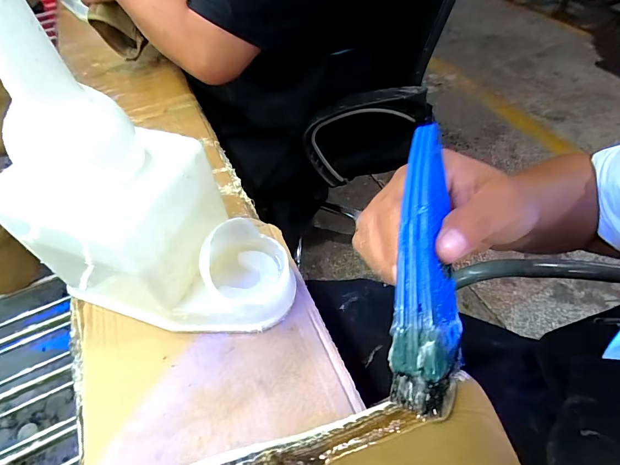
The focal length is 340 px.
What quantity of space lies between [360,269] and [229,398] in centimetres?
94.4

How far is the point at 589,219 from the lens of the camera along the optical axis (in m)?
0.31

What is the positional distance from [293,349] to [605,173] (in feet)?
1.09

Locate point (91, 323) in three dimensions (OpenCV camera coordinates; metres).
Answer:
(-0.241, 0.100, 0.375)

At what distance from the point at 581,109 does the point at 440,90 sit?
796 mm

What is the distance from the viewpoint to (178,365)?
1.119 feet

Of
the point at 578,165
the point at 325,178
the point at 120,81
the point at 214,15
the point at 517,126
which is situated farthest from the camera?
the point at 517,126

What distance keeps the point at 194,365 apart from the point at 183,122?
42.6cm

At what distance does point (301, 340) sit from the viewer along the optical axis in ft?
1.17

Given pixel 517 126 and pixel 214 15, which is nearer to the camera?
pixel 214 15

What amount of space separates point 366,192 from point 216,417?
1275 millimetres

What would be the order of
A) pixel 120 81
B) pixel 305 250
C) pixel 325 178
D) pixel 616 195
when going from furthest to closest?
1. pixel 305 250
2. pixel 325 178
3. pixel 120 81
4. pixel 616 195

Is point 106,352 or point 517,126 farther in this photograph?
point 517,126

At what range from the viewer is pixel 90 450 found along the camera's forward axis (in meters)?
0.30

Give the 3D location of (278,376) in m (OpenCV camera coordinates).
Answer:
(-0.031, 0.141, 0.334)

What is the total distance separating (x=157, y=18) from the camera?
49.1 centimetres

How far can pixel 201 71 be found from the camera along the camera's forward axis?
523mm

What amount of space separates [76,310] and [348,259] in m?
0.96

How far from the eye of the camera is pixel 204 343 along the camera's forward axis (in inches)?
13.99

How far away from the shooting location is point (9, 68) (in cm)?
22.4

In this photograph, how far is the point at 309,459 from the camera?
0.15 meters

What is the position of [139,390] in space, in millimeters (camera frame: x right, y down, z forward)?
(-163, 151, 326)
